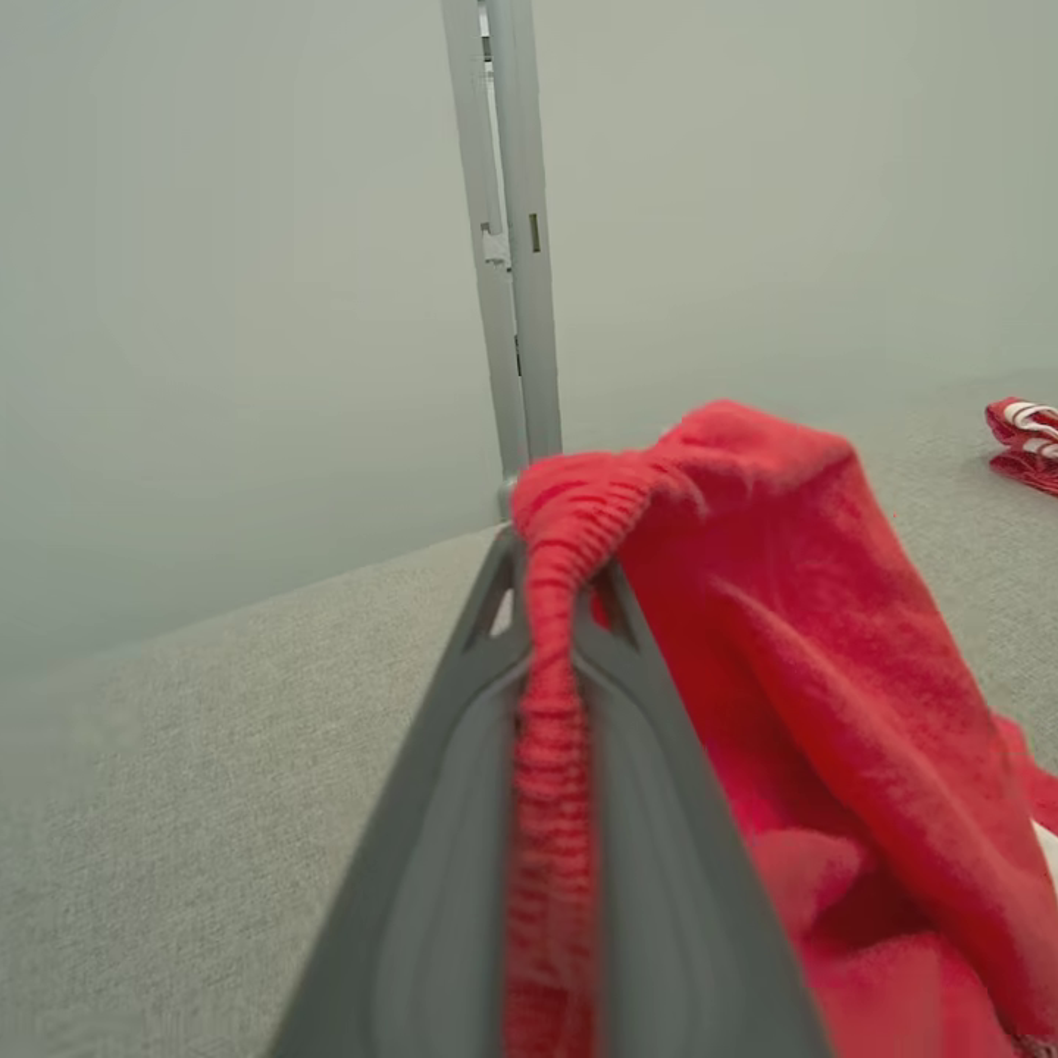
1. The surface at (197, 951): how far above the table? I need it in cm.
0.0 centimeters
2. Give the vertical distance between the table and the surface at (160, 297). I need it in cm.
11.8 centimeters
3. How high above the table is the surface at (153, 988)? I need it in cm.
0.0 centimeters
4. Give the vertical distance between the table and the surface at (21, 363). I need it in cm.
9.0 centimeters
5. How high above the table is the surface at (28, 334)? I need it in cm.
11.1 centimeters
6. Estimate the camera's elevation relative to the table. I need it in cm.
24.1 centimeters
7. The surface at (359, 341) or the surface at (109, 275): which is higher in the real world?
the surface at (109, 275)
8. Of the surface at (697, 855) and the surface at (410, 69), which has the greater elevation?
the surface at (410, 69)
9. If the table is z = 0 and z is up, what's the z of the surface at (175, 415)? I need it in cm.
2.0 centimeters
